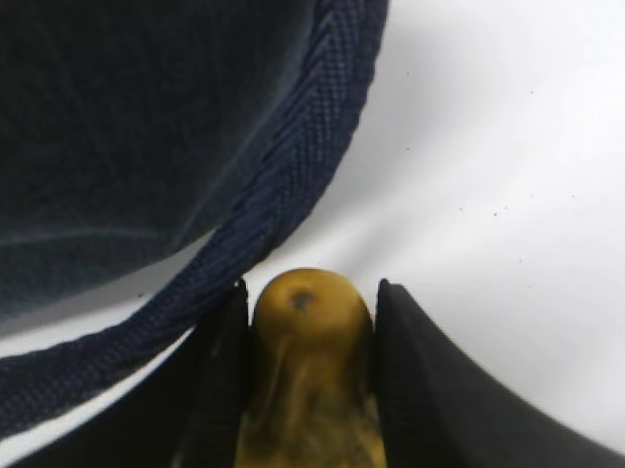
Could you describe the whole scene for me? A rounded golden-brown object sits between two dark gripper fingers at the bottom of the view. A dark blue fabric item with a thick woven edge fills the upper left. Behind them is a white surface dotted with small dark specks.
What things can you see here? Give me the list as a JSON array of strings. ["golden-brown rounded object", "dark gripper fingers", "dark blue fabric item with a woven edge", "white speckled surface"]
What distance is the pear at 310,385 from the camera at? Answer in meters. The camera is 0.103m from the pear at 310,385.
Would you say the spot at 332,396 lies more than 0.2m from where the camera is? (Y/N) N
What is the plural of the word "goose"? Geese
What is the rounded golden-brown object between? Two dark gripper fingers
